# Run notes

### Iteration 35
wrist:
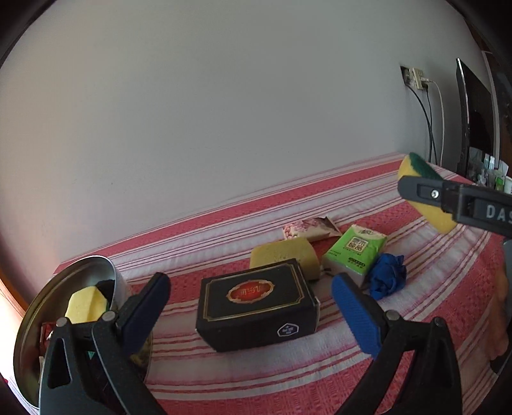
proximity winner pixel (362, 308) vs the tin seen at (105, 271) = pixel (362, 308)
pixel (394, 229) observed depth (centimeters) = 20.8

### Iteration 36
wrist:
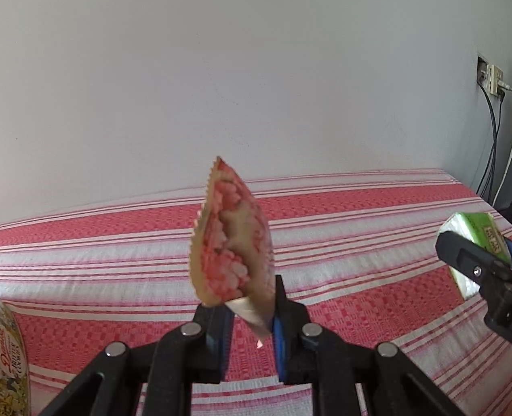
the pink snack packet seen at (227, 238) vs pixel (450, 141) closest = pink snack packet seen at (227, 238)
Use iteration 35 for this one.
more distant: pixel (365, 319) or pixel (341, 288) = pixel (341, 288)
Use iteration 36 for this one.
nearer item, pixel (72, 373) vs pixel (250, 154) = pixel (72, 373)
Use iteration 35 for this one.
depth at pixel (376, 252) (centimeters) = 15.9
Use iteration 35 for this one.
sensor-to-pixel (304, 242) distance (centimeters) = 19.5
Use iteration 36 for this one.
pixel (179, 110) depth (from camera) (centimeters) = 27.7
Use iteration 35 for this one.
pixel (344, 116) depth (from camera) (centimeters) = 39.1
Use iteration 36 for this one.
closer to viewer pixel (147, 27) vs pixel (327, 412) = pixel (327, 412)
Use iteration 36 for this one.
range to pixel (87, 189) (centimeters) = 29.7
